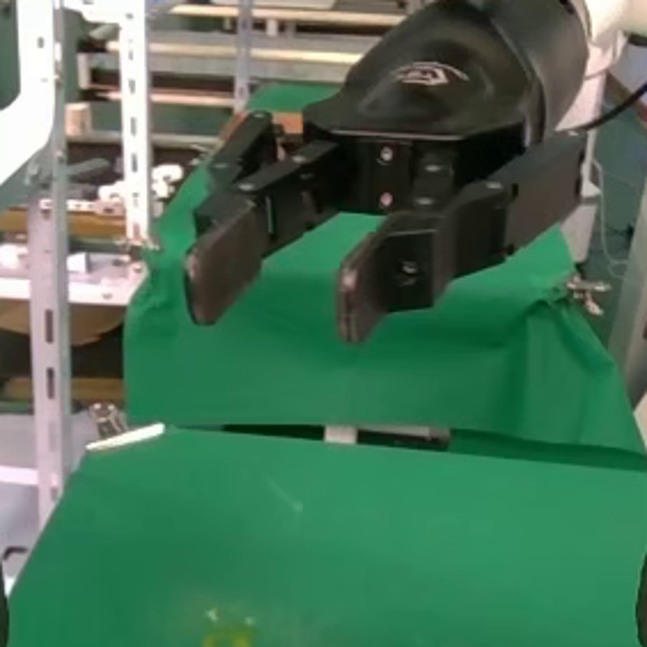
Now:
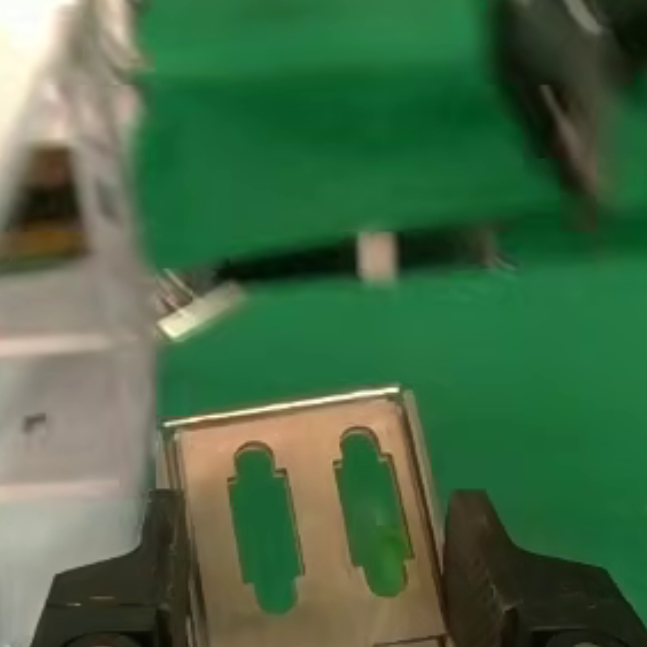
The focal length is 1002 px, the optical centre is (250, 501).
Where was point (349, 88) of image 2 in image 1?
[327, 299]
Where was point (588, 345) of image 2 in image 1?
[438, 515]
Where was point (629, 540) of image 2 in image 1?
out of view
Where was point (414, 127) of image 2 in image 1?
[380, 341]
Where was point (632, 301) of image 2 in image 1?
[487, 489]
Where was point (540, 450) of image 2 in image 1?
[367, 586]
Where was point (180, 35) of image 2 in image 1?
[193, 235]
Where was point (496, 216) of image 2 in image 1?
[446, 430]
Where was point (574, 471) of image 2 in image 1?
[390, 606]
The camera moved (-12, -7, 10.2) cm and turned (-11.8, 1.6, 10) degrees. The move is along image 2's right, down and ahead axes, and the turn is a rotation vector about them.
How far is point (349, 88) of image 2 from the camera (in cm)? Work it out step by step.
Match in image 1: (327, 299)
Lens distortion: small
Without the rotation = (327, 299) rotated by (11.8, -1.6, -10) degrees = (246, 64)
Shift in x = 246 - 349 = -103 px
Pixels from centre = 246 - 250 = -4 px
Depth = (focal length × move right - pixels from centre × move ahead) / shift = (1002 × (-12) - (-4) × 10.2) / (-103) = (-12024 - (-40.8)) / (-103) = -11983.2 / (-103) = 116.3 cm
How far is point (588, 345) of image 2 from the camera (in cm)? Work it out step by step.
Match in image 1: (438, 515)
Lens distortion: small
Without the rotation = (438, 515) rotated by (11.8, -1.6, -10) degrees = (394, 276)
Shift in x = 394 - 588 = -194 px
Pixels from centre = 394 - 250 = 144 px
Depth = (focal length × move right - pixels from centre × move ahead) / shift = (1002 × (-12) - 144 × 10.2) / (-194) = (-12024 - 1468.8) / (-194) = -13492.8 / (-194) = 69.6 cm
